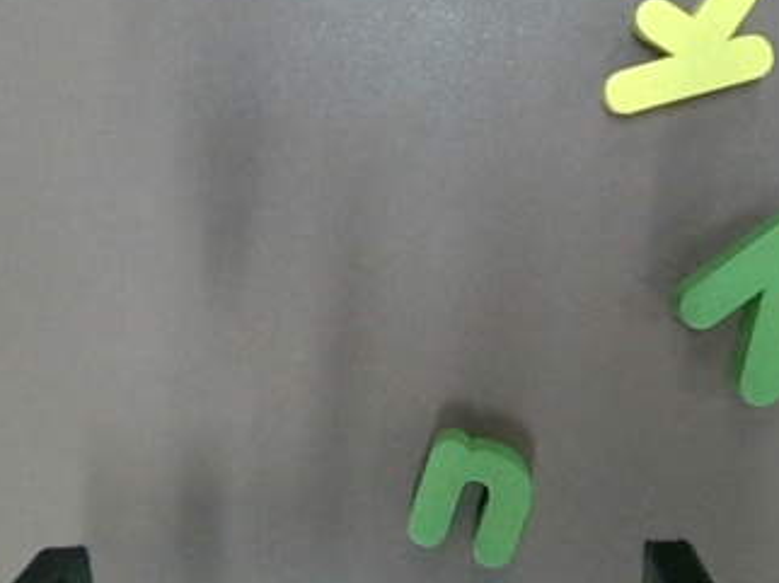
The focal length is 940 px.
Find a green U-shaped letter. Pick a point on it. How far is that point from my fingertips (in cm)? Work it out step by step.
Where the fingertips would meet: pixel (369, 560), depth ≈ 16.4 cm
Green U-shaped letter: pixel (460, 458), depth ≈ 19.4 cm
Ahead = object depth − fingertip depth = 19.4 − 16.4 = 3.0 cm
Right of the fingertips ≈ 1.7 cm
Down from the fingertips ≈ -1.0 cm
Straight-line distance = √(ahead² + right² + down²) = √(3.0² + 1.7² + (-1.0)²) = 3.6 cm
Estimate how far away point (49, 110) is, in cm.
19.7
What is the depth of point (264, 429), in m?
0.20
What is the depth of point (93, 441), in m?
0.20
